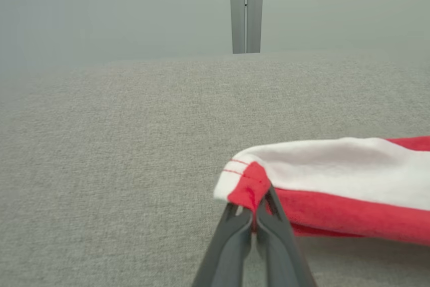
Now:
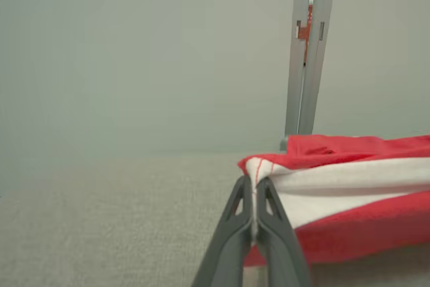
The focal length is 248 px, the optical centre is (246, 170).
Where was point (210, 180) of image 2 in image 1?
[133, 66]
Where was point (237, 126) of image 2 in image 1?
[181, 38]
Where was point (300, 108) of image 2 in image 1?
[243, 16]
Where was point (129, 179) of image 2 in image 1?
[55, 71]
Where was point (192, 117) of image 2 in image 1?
[131, 30]
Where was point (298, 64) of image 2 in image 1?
out of view
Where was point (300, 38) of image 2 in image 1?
out of view
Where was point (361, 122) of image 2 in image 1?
[306, 30]
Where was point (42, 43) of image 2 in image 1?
out of view
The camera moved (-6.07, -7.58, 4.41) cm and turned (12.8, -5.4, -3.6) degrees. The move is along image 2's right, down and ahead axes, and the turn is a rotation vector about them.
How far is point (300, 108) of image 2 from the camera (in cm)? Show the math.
Same point in image 1: (243, 16)
Lens distortion: small
Corrected for the turn = (243, 16) rotated by (-12.8, 5.4, 3.6) degrees = (273, 85)
Parallax in x = 273 − 300 = -27 px
Pixels from centre = 273 − 246 = 27 px
Depth = (focal length × move right − pixels from centre × move ahead) ÷ parallax = (248 × (-6.07) − 27 × 4.41) ÷ (-27) = (-1505.36 − 119.07) ÷ (-27) = -1624.43 ÷ (-27) = 60.2 cm
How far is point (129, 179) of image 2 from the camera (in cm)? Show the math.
Same point in image 1: (55, 71)
Lens distortion: too large to triangulate
Depth by eye ≈ 29.6 cm
